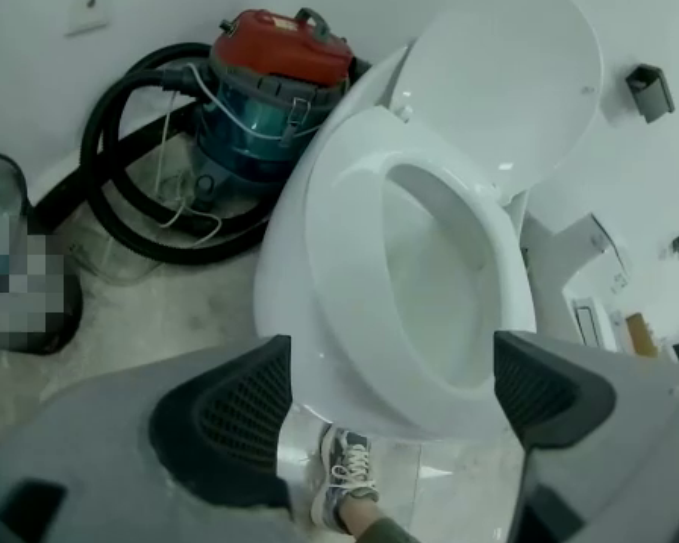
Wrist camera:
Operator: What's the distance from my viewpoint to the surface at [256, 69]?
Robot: about 33 cm
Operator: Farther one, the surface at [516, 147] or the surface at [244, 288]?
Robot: the surface at [244, 288]
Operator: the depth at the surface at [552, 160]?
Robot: about 29 cm
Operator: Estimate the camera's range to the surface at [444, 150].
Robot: about 33 cm
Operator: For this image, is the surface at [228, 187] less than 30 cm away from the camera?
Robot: no
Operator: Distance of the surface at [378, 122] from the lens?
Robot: about 27 cm
